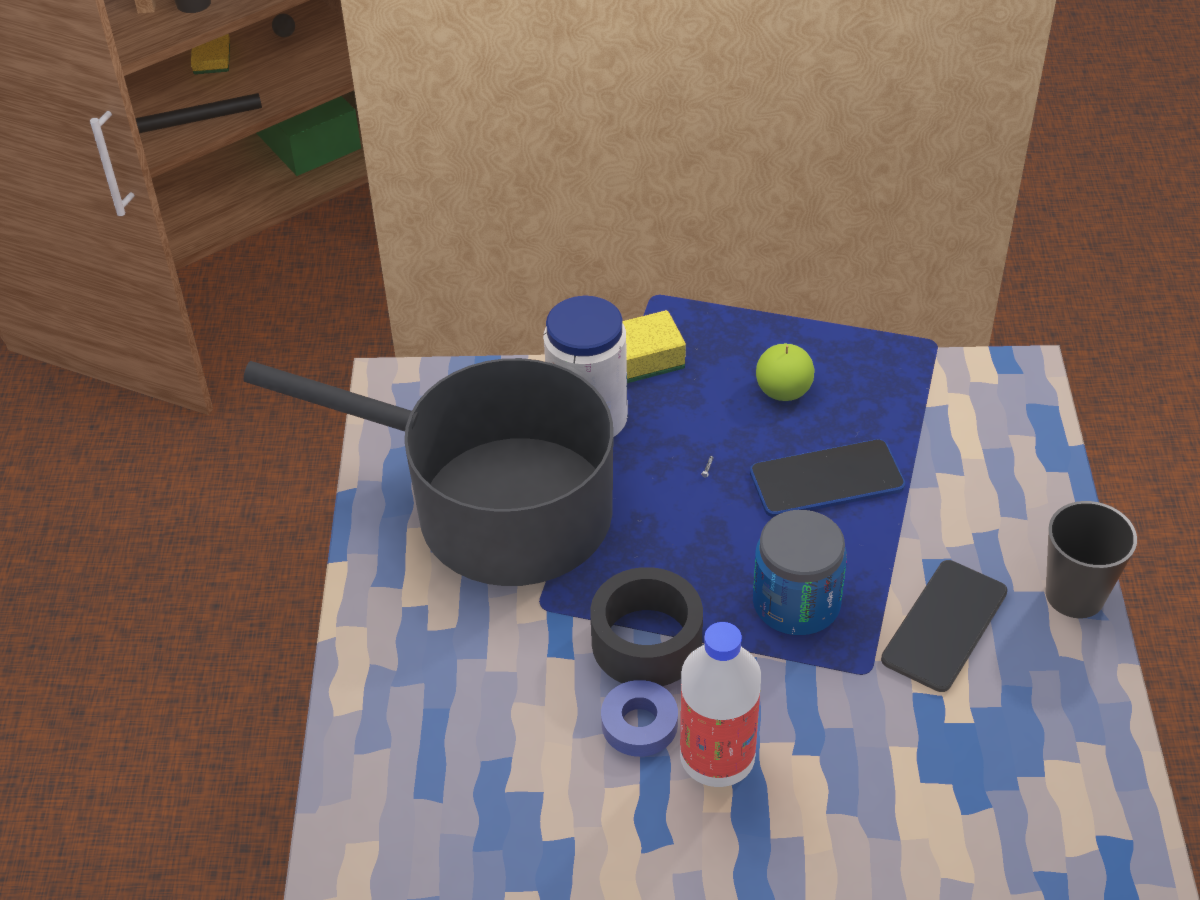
**Question:** Give your best guess for how wide the bottle is.
**Answer:** 0.06 metres

**Question:** the depth at the cup?
**Answer:** 1.67 metres

**Question:** Of the pot and the roll of tape @ (639, 736), which is a longer way from the camera?
**Answer:** The pot

